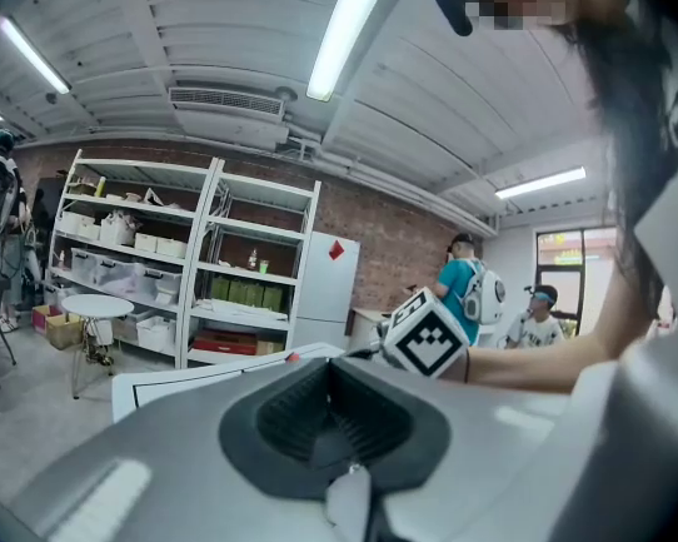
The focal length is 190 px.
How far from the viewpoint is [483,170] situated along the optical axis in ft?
6.570

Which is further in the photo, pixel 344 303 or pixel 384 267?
pixel 384 267

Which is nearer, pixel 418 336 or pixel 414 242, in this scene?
pixel 418 336

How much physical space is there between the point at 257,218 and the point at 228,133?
1.119 metres

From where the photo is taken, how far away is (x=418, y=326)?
6.65 inches

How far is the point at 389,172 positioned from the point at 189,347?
349.5cm

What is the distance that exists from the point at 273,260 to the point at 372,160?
200.6 centimetres

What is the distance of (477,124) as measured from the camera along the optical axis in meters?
1.458

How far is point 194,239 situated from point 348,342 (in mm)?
2217

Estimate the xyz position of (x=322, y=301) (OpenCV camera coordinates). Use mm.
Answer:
(-160, 291, 1798)

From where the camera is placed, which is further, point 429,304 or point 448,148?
point 448,148

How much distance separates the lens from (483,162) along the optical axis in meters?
1.986

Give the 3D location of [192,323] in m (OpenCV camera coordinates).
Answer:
(-1.565, 0.582, 1.656)

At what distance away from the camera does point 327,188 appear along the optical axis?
2.431 metres

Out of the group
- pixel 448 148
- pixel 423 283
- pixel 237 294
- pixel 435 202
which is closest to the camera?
pixel 237 294

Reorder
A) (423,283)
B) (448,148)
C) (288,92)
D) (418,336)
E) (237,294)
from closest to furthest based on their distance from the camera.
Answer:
(418,336) < (288,92) < (237,294) < (448,148) < (423,283)

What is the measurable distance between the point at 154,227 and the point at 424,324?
110.90 inches

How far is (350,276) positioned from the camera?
1901 millimetres

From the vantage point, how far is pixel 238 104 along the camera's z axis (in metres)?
1.349

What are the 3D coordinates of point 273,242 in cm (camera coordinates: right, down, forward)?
(-78.8, -34.7, 216.8)

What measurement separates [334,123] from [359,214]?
4.083 feet

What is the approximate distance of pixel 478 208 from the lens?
3204 mm

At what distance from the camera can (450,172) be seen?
7.907 feet
